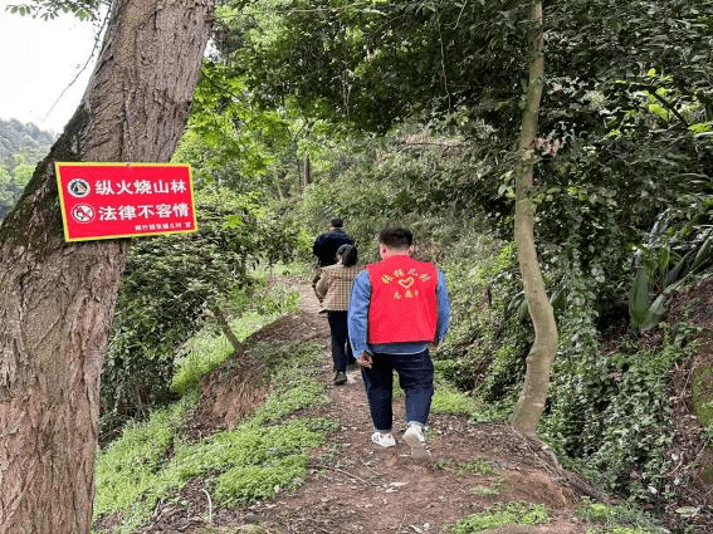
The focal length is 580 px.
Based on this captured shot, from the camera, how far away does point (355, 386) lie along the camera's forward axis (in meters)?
5.68

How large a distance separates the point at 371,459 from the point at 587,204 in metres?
2.29

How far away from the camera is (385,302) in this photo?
3509 mm

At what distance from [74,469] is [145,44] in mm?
1568

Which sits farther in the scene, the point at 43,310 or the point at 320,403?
the point at 320,403

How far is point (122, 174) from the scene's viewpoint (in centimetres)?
210

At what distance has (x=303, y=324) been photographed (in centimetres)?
875

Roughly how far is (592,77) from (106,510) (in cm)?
511

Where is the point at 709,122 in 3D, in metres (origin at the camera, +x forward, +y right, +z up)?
(5.02, 2.94, 1.21)

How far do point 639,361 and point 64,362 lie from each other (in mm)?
4620

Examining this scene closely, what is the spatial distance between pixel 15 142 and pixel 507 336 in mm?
12800

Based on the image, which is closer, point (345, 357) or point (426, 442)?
point (426, 442)

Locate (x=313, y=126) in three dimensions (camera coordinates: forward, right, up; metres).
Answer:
(5.16, -0.38, 1.25)

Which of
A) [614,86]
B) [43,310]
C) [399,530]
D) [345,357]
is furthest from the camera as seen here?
[345,357]

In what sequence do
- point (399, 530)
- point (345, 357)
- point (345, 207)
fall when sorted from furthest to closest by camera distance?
point (345, 357)
point (345, 207)
point (399, 530)

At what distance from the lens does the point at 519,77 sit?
3973 millimetres

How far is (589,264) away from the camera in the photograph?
4.61m

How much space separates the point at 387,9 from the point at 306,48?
68 centimetres

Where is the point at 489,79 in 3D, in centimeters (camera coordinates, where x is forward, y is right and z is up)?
(406, 91, 129)

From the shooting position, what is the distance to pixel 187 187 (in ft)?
7.58

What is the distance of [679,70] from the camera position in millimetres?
3431

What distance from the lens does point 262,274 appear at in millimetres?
9242

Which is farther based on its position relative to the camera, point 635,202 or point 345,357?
point 345,357
